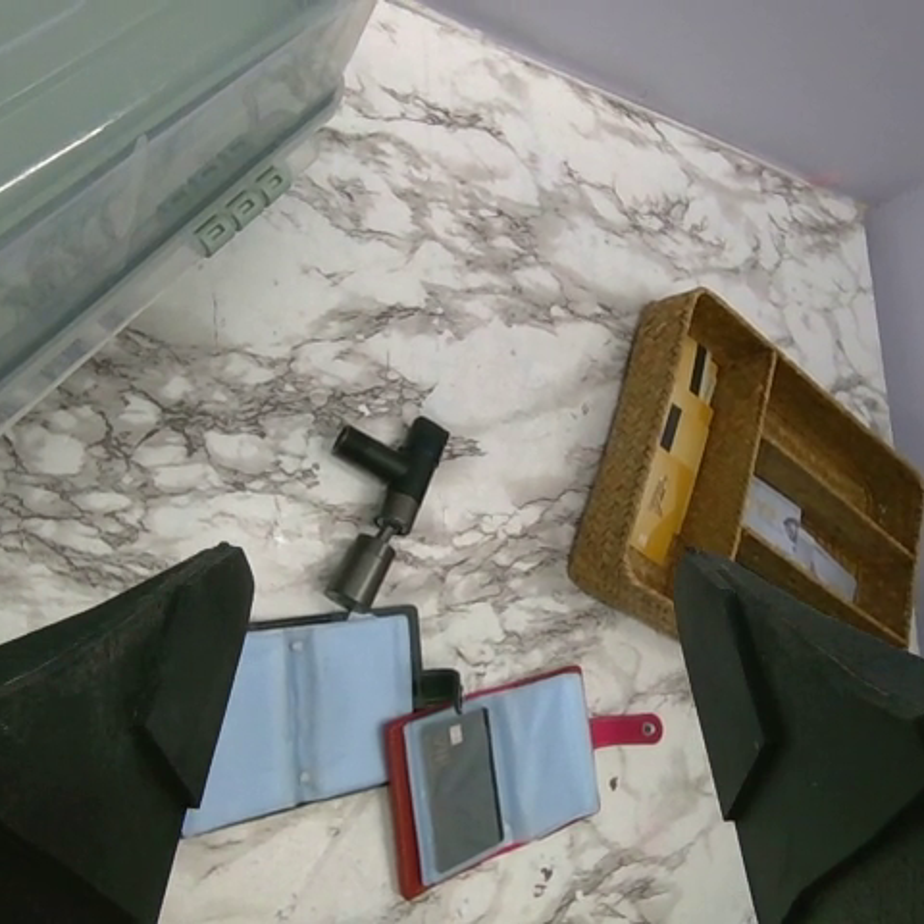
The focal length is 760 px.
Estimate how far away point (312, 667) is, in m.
0.43
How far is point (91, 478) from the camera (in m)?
0.38
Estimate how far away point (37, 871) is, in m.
0.08
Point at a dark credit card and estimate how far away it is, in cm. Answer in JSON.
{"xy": [457, 755], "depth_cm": 46.2}
